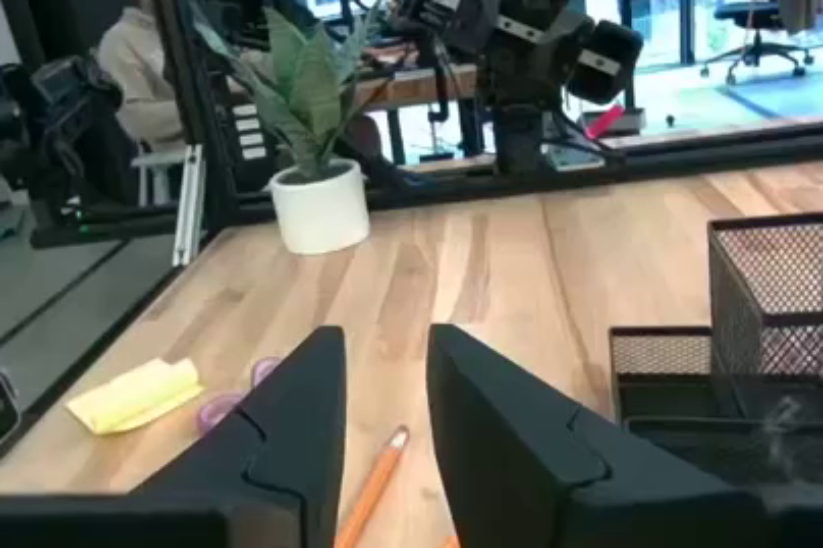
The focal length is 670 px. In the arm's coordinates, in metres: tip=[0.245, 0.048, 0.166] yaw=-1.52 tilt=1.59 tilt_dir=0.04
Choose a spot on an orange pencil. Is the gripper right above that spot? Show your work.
Orange pencil: at (371, 491)
Spot straight below the gripper: below the picture
Error right in the picture ≈ -0.031 m
Error up in the picture ≈ 0.183 m
Picture right, in the arm's axes = (cos(yaw), sin(yaw)) = (cos(-1.52), sin(-1.52)) = (0.051, -0.999)
Picture up, in the arm's axes = (-sin(yaw), cos(yaw)) = (0.999, 0.051)
Move = error right * picture right + error up * picture up = -0.031 * (0.051, -0.999) + 0.183 * (0.999, 0.051) = (0.181, 0.040) m
New position = tip + move = (0.245, 0.048) + (0.181, 0.040) = (0.426, 0.088) m
Length of the move = sqrt(0.181^2 + 0.040^2) = 0.185 m
Lined up (within 0.02 m)? 0.185 >= 0.02, so no
